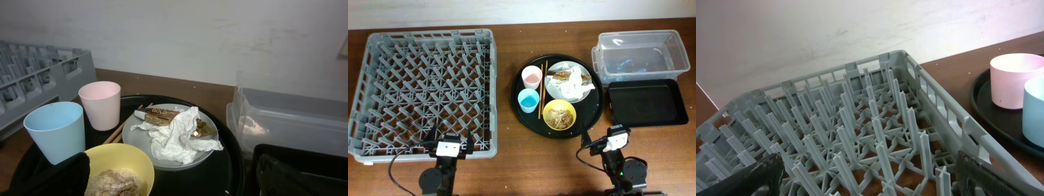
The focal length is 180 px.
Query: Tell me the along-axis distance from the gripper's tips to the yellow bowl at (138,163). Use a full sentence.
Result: In the gripper's forward direction, the gap from the tips to the yellow bowl at (138,163) measures 13 centimetres.
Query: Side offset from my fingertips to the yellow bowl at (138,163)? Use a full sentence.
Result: To line the gripper up with the yellow bowl at (138,163), it needs to move 5 centimetres left.
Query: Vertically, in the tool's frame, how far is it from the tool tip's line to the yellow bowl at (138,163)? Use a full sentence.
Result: Measured in the wrist cam image, the yellow bowl at (138,163)'s vertical distance from the end effector's aim line is 13 centimetres down.
